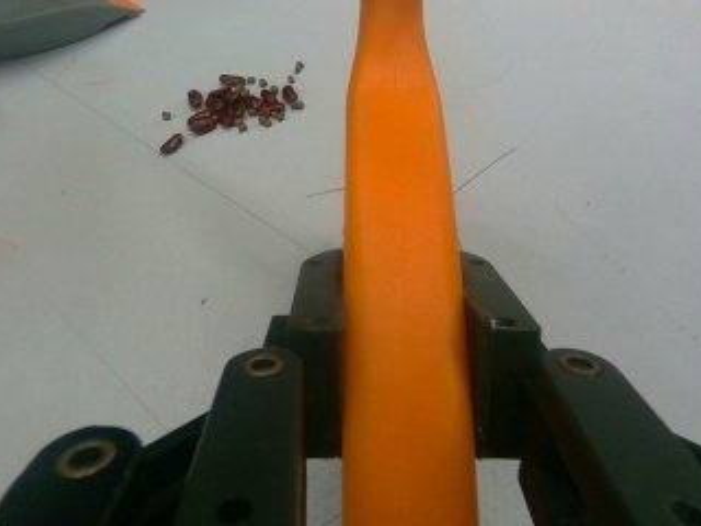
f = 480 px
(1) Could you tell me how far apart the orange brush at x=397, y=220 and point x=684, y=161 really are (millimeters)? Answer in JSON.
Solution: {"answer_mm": 207}
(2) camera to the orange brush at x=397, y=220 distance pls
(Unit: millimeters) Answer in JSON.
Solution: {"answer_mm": 92}
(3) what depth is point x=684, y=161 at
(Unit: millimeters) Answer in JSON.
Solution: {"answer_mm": 227}
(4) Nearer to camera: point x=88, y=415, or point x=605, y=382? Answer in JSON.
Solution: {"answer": "point x=605, y=382"}
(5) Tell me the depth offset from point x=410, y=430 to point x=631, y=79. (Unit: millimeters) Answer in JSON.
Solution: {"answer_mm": 191}
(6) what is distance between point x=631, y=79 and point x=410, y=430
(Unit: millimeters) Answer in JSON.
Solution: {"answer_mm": 274}
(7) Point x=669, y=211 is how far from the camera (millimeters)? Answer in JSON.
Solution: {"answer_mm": 210}
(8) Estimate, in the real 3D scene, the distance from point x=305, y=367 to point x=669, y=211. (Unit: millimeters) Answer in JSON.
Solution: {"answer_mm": 204}
